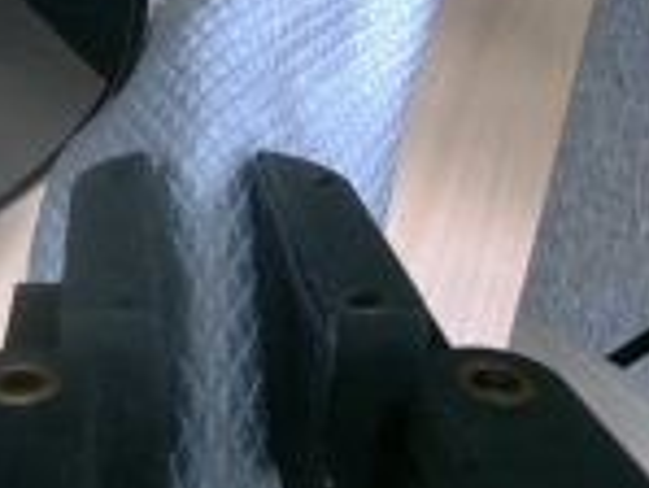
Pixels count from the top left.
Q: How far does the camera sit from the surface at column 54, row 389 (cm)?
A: 6.2
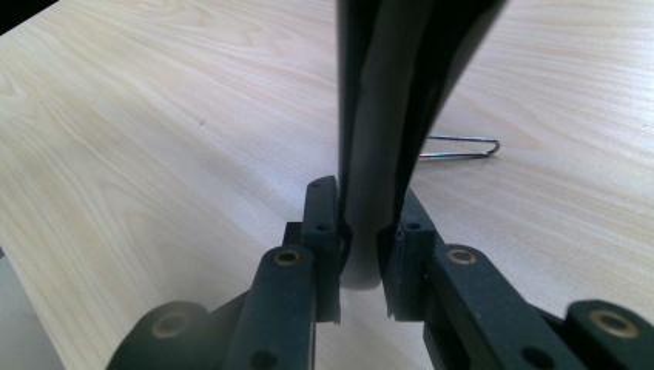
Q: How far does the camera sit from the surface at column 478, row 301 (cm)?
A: 5.8
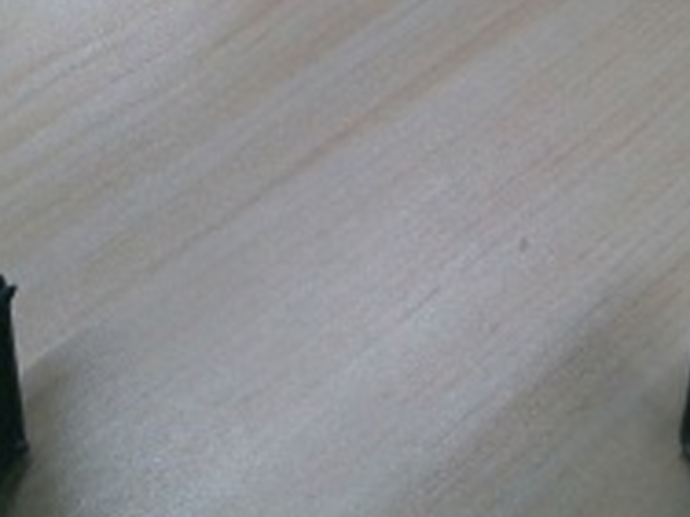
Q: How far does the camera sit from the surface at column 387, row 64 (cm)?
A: 13.5
